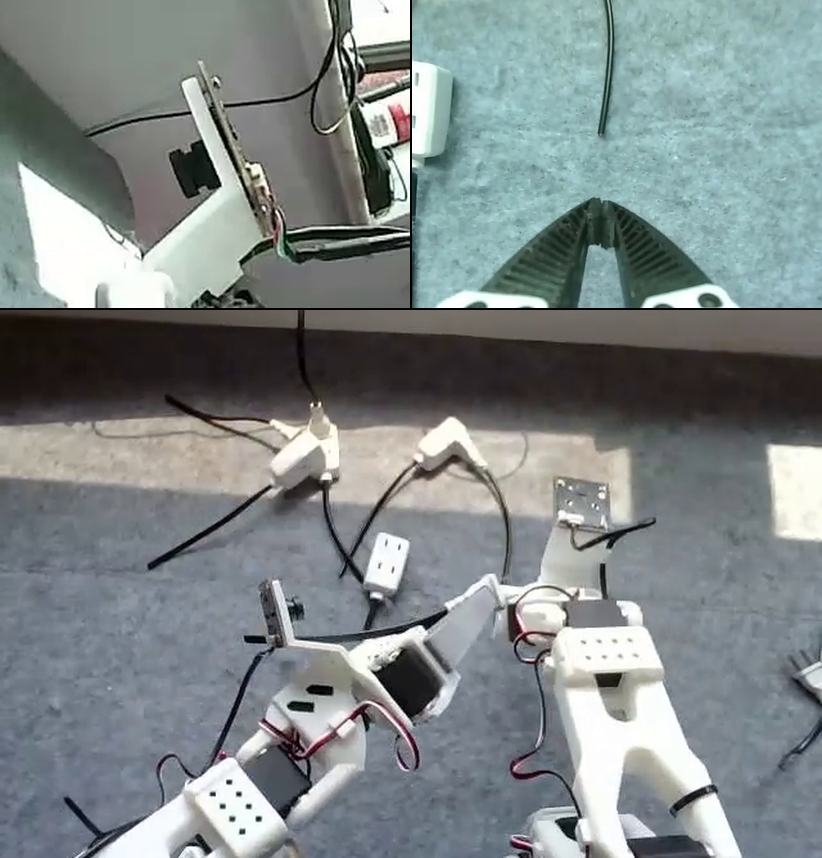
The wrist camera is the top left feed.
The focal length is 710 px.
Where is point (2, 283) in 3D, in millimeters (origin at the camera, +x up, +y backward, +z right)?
(-78, -419, -123)

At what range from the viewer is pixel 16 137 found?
1.823 feet

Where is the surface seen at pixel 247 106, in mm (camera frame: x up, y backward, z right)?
(51, -779, 45)

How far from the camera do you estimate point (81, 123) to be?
727mm

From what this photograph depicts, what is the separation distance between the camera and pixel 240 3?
25.44 inches

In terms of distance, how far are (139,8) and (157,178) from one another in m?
0.300

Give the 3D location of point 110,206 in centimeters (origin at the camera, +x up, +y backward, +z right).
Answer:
(-5.4, -73.2, -9.8)

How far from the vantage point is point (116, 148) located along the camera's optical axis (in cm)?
79.5

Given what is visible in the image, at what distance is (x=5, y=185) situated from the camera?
0.492 m

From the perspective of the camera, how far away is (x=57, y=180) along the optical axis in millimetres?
605

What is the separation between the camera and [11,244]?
0.459 metres

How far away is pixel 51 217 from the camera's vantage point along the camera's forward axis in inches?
21.71

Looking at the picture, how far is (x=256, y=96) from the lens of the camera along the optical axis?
77.2cm

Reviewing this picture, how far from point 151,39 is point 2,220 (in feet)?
0.838
